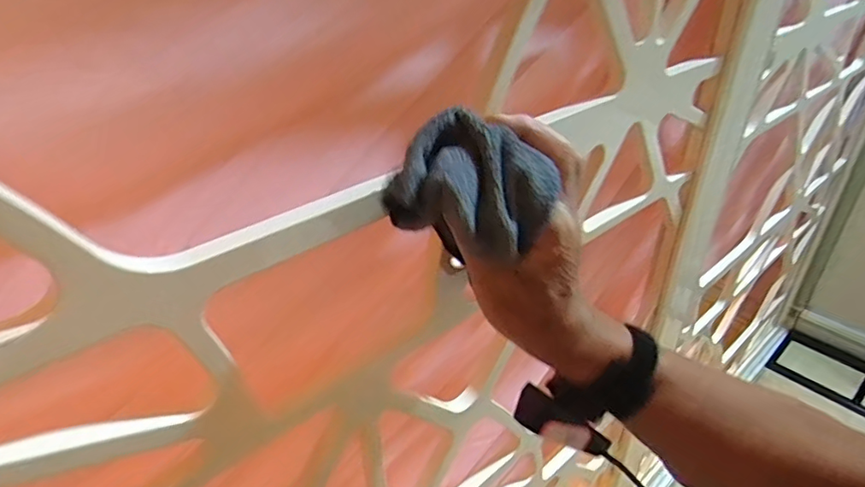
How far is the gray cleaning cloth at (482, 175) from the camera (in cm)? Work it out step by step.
Edges: (406, 149), (545, 225)
Real size ≈ 8.8 cm
Size in pixels = sqrt((545 - 406)^2 + (225 - 149)^2) = 158 px
Focal length ≈ 540 px
Depth = focal length * real size / size in pixels = 540 * 8.8 / 158 = 30.1 cm
